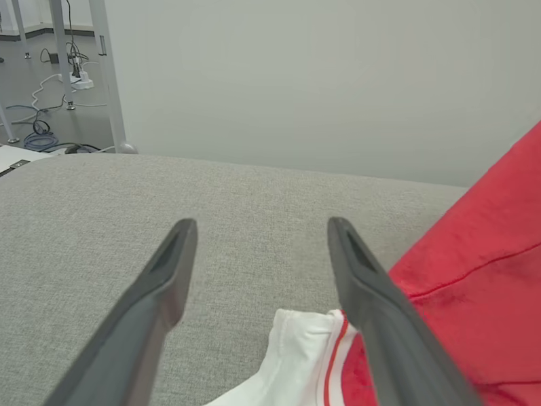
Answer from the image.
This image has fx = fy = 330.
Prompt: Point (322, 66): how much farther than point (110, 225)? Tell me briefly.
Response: by 0.270 m

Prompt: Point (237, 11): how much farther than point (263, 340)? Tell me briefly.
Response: by 0.310 m

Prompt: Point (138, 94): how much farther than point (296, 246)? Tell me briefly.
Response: by 0.333 m

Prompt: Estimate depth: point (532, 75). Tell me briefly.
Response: Close to 0.554 m.

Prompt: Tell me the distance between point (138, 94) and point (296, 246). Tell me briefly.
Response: I'd say 0.504 m.

